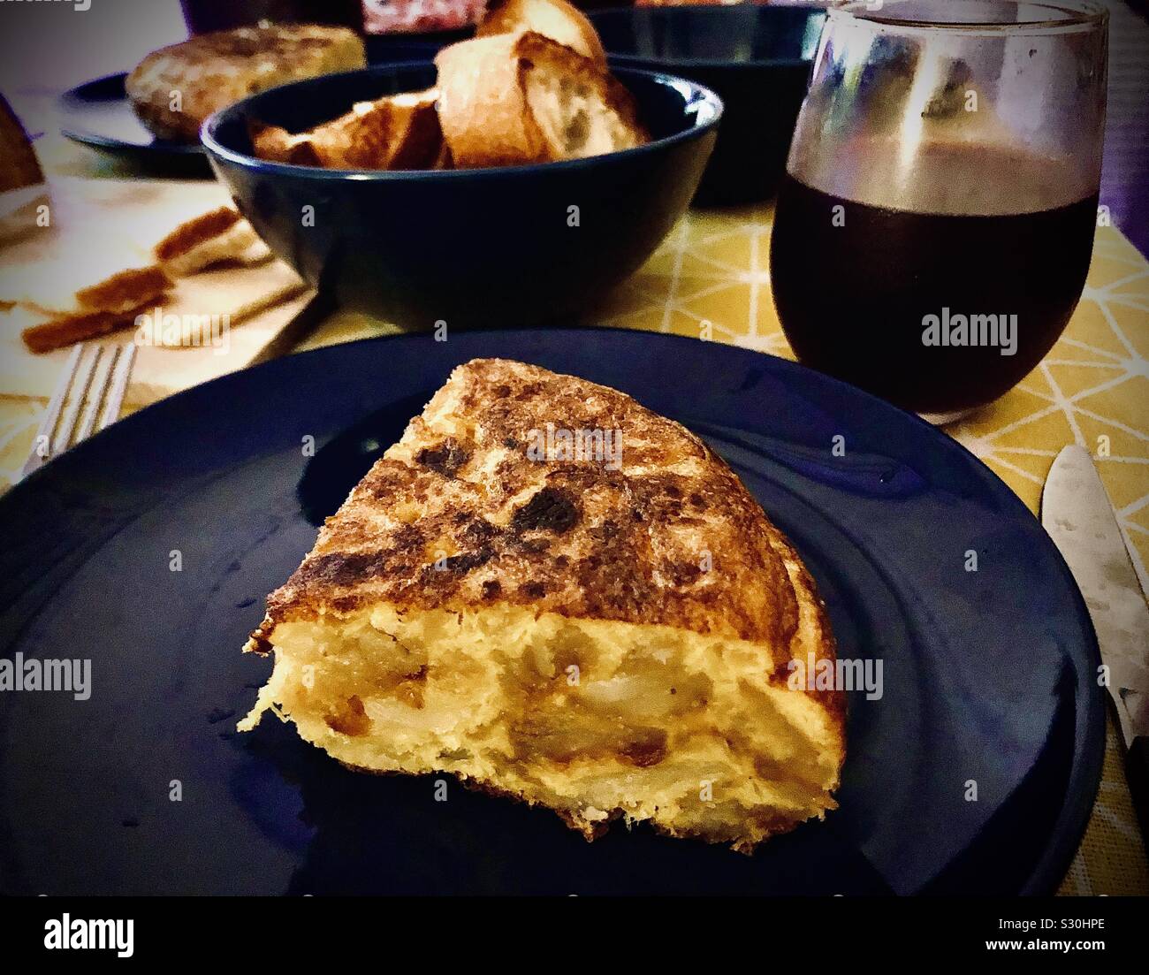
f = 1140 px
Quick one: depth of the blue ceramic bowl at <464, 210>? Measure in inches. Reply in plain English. 13.3 in, roughly.
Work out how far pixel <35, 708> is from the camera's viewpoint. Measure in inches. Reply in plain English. Maybe 9.8 in.
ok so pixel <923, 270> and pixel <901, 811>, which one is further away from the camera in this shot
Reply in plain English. Pixel <923, 270> is the more distant one.
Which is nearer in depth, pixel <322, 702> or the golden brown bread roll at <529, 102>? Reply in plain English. Pixel <322, 702>, it seems.
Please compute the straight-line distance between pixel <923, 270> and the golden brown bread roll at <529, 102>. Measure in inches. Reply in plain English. I'd say 5.2 in.
